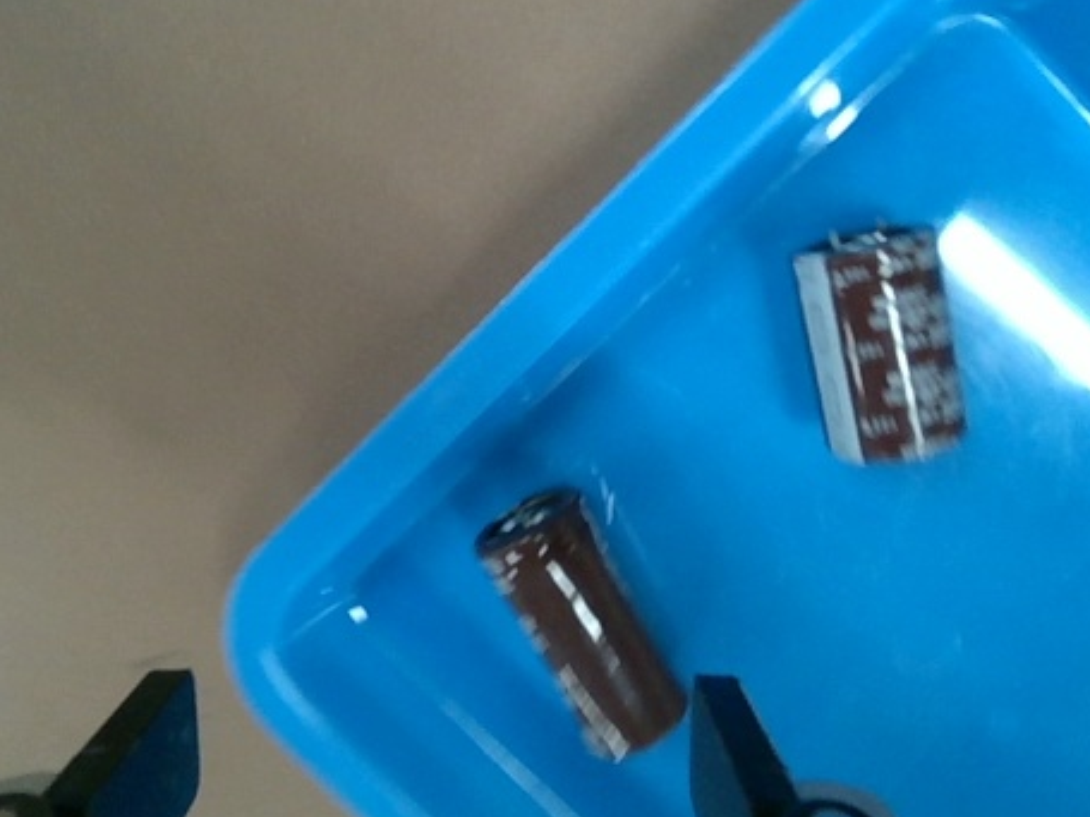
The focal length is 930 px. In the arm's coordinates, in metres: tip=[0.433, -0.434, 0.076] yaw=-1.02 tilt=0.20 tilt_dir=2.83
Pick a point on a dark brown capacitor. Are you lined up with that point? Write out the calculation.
Dark brown capacitor: pixel (545, 557)
Going straight down, the gripper lands at: (493, 595)
Offset right in the picture ≈ 0.013 m
Offset up in the picture ≈ 0.011 m
Picture right, in the arm's axes = (cos(yaw), sin(yaw)) = (cos(-1.02), sin(-1.02)) = (0.523, -0.852)
Picture up, in the arm's axes = (-sin(yaw), cos(yaw)) = (0.852, 0.523)
Move = offset right × picture right + offset up × picture up = 0.013 × (0.523, -0.852) + 0.011 × (0.852, 0.523) = (0.016, -0.005) m
New position = tip + move = (0.433, -0.434) + (0.016, -0.005) = (0.449, -0.439) m
Length of the move = √(0.016² + (-0.005)²) = 0.017 m
Lined up (within 0.02 m)? 0.017 < 0.02, so yes
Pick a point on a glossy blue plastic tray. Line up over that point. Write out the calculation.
Glossy blue plastic tray: pixel (1002, 636)
Going straight down, the gripper lands at: (493, 595)
Offset right in the picture ≈ 0.122 m
Offset up in the picture ≈ -0.017 m
Picture right, in the arm's axes = (cos(yaw), sin(yaw)) = (cos(-1.02), sin(-1.02)) = (0.523, -0.852)
Picture up, in the arm's axes = (-sin(yaw), cos(yaw)) = (0.852, 0.523)
Move = offset right × picture right + offset up × picture up = 0.122 × (0.523, -0.852) + (-0.017) × (0.852, 0.523) = (0.049, -0.113) m
New position = tip + move = (0.433, -0.434) + (0.049, -0.113) = (0.482, -0.547) m
Length of the move = √(0.049² + (-0.113)²) = 0.123 m
Lined up to begin with (within 0.02 m)? 0.123 ≥ 0.02, so no
